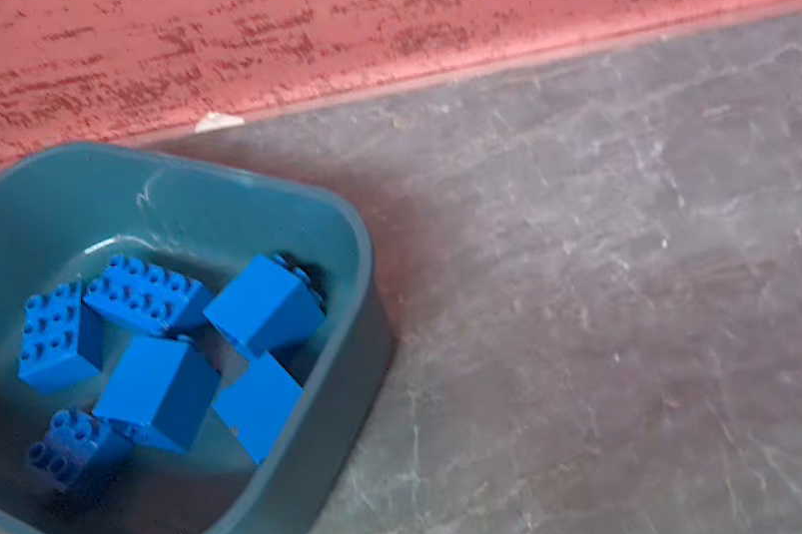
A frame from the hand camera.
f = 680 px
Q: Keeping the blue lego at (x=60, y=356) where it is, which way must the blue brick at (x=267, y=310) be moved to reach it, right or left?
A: left
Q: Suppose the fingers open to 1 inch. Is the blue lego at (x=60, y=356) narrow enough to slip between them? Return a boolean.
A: false
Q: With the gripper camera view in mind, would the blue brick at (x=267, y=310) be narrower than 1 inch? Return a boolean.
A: false
